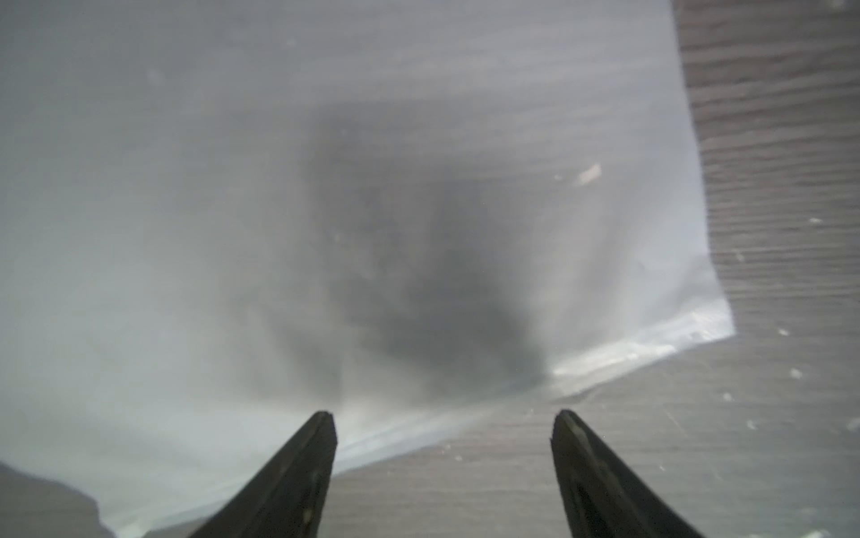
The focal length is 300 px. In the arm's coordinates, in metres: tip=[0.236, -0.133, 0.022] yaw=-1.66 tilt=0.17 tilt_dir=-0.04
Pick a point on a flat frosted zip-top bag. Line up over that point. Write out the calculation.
Flat frosted zip-top bag: pixel (279, 233)
Spot straight below the gripper: (438, 403)
Gap right in the image ≈ -0.046 m
Gap up in the image ≈ 0.057 m
Image right, in the arm's axes = (cos(yaw), sin(yaw)) = (cos(-1.66), sin(-1.66)) = (-0.089, -0.996)
Image up, in the arm's axes = (-sin(yaw), cos(yaw)) = (0.996, -0.089)
Move = gap right × image right + gap up × image up = -0.046 × (-0.089, -0.996) + 0.057 × (0.996, -0.089) = (0.061, 0.041) m
New position = tip + move = (0.236, -0.133) + (0.061, 0.041) = (0.297, -0.092) m
Distance to move = √(0.061² + 0.041²) = 0.073 m
Lined up before the move (within 0.02 m)? 0.073 ≥ 0.02, so no
